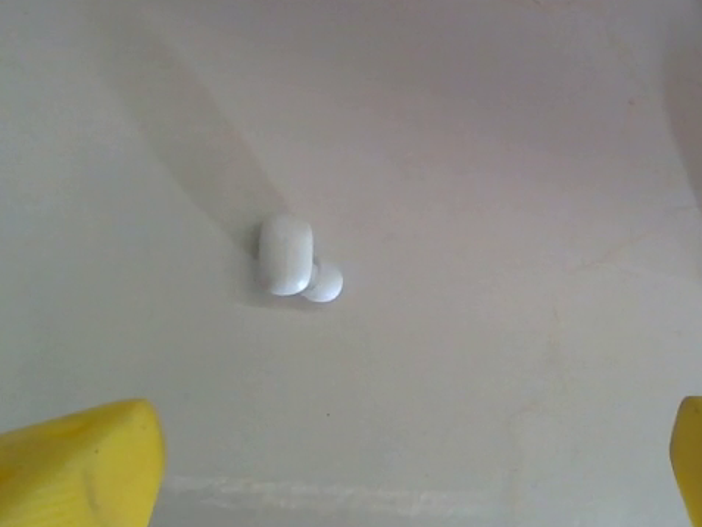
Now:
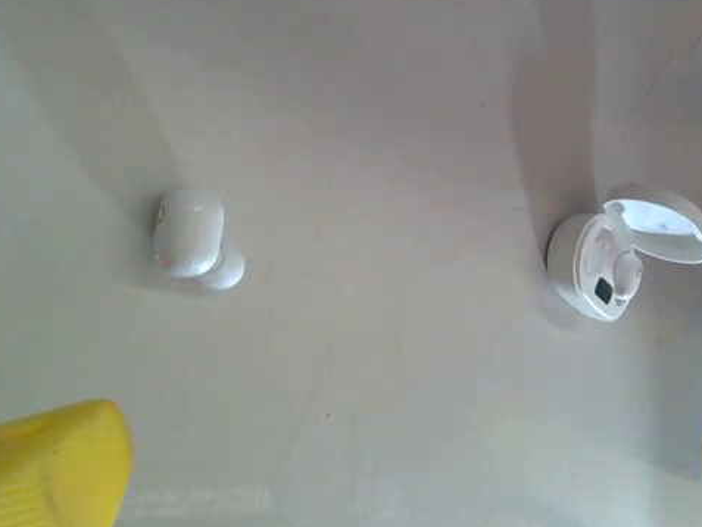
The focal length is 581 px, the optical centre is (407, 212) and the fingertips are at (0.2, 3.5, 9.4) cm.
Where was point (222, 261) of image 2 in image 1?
[318, 279]
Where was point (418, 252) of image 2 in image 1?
[566, 259]
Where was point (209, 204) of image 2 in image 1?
[297, 229]
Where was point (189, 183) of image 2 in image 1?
[292, 208]
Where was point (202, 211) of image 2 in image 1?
[289, 236]
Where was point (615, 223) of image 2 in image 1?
out of view
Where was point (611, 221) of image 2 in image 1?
out of view
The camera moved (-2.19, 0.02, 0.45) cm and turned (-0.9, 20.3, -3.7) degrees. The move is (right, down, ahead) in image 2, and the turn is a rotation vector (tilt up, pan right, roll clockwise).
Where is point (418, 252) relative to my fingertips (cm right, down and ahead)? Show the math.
Match in image 1: (566, 259)
Lens distortion: small
Corrected for the turn = (566, 259) rotated by (0.9, -20.3, 3.7) degrees = (353, 252)
Shift in x = 353 − 418 = -65 px
Pixels from centre = 353 − 407 = -54 px
Depth = (focal length × move right − pixels from centre × move ahead) / shift = (581 × (-2.19) − (-54) × 0.45) / (-65) = (-1272.39 − (-24.3)) / (-65) = -1248.09 / (-65) = 19.2 cm
Right of the camera = (x − centre x) × depth / focal length = (418 − 407) × 19.2 / 581 = 0.4 cm
Down from the camera = (y − centre y) × depth / focal length = (252 − 212) × 19.2 / 581 = 1.3 cm
From the fingertips = (right, down, depth) − fingertips = (0.4, 1.3, 19.2) − (0.2, 3.5, 9.4) = (0.2, -2.2, 9.8) cm
Between the fingers? no
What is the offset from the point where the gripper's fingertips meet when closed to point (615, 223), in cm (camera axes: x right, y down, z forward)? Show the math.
Match in image 1: out of view, so can't triangulate
Depth by eye ≈ 25.7 cm
Right of the camera = (x − centre x) × depth / focal length = (615 − 407) × 25.7 / 581 = 9.2 cm
Down from the camera = (y − centre y) × depth / focal length = (223 − 212) × 25.7 / 581 = 0.5 cm
From the fingertips = (right, down, depth) − fingertips = (9.2, 0.5, 25.7) − (0.2, 3.5, 9.4) = (9.0, -3.0, 16.3) cm
Between the fingers? no
